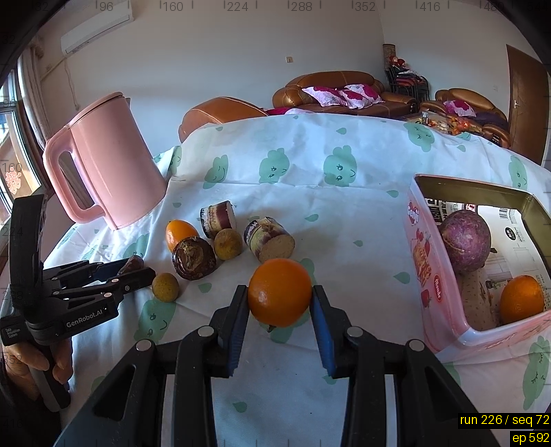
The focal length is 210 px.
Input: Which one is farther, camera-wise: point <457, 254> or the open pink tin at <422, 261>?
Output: open pink tin at <422, 261>
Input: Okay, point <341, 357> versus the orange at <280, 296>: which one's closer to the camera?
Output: point <341, 357>
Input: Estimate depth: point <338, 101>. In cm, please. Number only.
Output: 187.1
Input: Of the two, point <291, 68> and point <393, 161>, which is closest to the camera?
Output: point <393, 161>
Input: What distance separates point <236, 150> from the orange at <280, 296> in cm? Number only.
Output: 26.8
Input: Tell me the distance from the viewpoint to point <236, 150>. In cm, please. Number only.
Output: 30.4
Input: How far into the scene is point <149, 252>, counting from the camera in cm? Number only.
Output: 21.3
